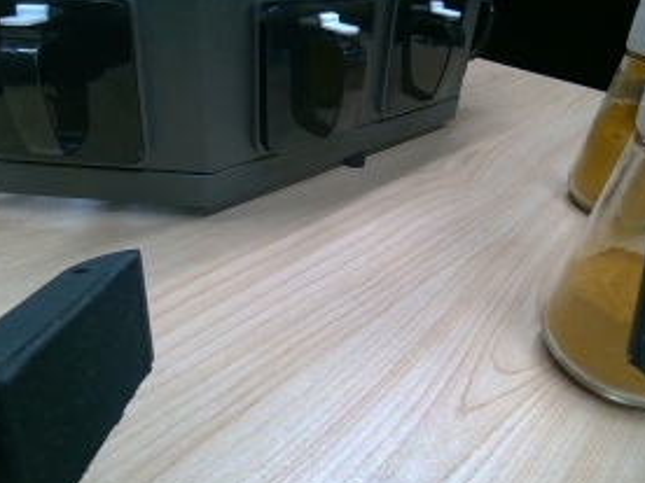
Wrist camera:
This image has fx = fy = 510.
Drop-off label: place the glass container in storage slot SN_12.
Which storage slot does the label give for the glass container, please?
The label gives storage slot SN_12.
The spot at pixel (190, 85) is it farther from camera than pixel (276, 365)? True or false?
true
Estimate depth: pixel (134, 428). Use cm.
18.9
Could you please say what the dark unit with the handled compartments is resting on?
It is resting on a light surface with a wood-grain pattern.
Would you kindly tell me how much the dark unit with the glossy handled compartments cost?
I'm sorry, but the photo doesn't show what that unit cost, so I can't tell.
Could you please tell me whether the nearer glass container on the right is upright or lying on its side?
The nearer glass container is standing upright.
